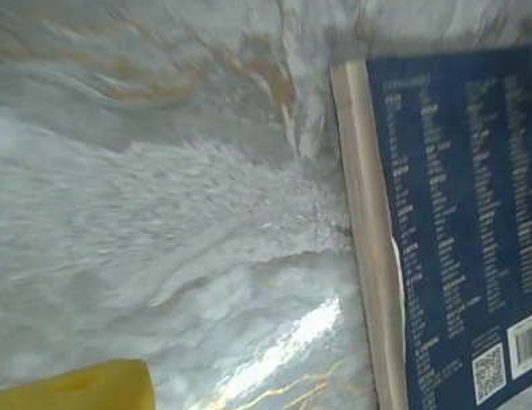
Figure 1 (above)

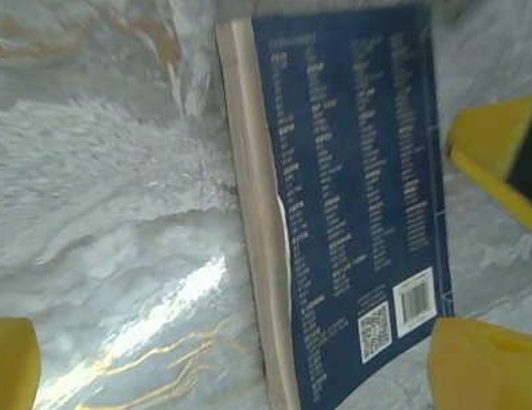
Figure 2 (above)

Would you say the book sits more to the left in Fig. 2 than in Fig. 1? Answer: yes
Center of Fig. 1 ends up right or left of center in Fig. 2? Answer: left
